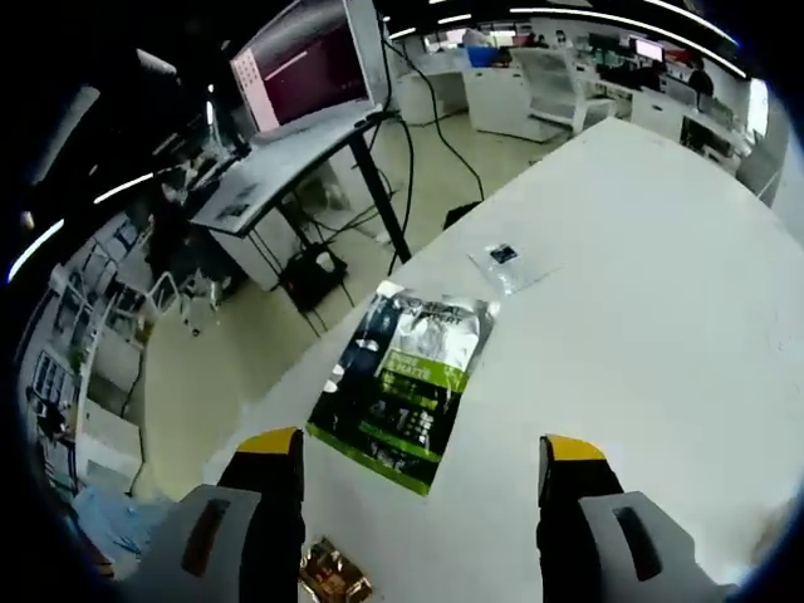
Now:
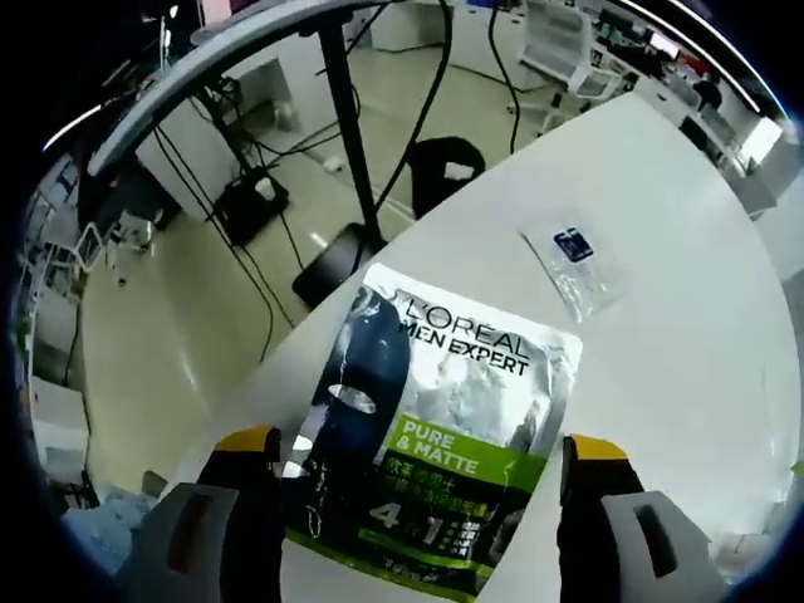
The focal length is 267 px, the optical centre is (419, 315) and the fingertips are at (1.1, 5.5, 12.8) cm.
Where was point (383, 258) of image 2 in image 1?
[389, 278]
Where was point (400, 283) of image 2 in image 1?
[396, 290]
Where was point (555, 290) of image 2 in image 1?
[486, 281]
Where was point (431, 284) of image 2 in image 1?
[412, 288]
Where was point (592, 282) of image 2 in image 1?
[517, 272]
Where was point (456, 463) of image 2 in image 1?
[418, 373]
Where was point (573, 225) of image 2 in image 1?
[505, 242]
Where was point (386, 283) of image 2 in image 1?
[389, 290]
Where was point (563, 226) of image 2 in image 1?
[498, 244]
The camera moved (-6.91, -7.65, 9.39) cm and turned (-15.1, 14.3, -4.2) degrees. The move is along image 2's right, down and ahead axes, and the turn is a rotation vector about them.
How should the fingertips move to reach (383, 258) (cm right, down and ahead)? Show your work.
Same point in image 1: (389, 278)
Lens distortion: small
Corrected for the turn = (389, 278) rotated by (15.1, -14.3, 4.2) degrees = (318, 191)
Shift in y = 191 - 258 = -67 px
Pixels from centre = 191 - 315 = -124 px
Depth = (focal length · move down - pixels from centre · move ahead) / shift = (267 · (-7.65) - (-124) · 9.39) / (-67) = (-2042.55 - (-1164.36)) / (-67) = -878.19 / (-67) = 13.1 cm
Right of the camera = (x - centre x) · depth / focal length = (383 - 419) · 13.1 / 267 = -1.8 cm
Down from the camera = (y - centre y) · depth / focal length = (258 - 315) · 13.1 / 267 = -2.8 cm
Offset = (right, down, depth) - fingertips = (-1.8, -2.8, 13.1) - (1.1, 5.5, 12.8) = (-2.9, -8.3, 0.3) cm
Is that point where the fingertips would close? no
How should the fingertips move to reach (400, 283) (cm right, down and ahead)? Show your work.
Same point in image 1: (396, 290)
Lens distortion: small
Corrected for the turn = (396, 290) rotated by (15.1, -14.3, 4.2) degrees = (327, 207)
Shift in y = 207 - 283 = -76 px
Pixels from centre = 207 - 315 = -108 px
Depth = (focal length · move down - pixels from centre · move ahead) / shift = (267 · (-7.65) - (-108) · 9.39) / (-76) = (-2042.55 - (-1014.12)) / (-76) = -1028.43 / (-76) = 13.5 cm
Right of the camera = (x - centre x) · depth / focal length = (400 - 419) · 13.5 / 267 = -1.0 cm
Down from the camera = (y - centre y) · depth / focal length = (283 - 315) · 13.5 / 267 = -1.6 cm
Offset = (right, down, depth) - fingertips = (-1.0, -1.6, 13.5) - (1.1, 5.5, 12.8) = (-2.1, -7.1, 0.7) cm
Is that point where the fingertips would close? no
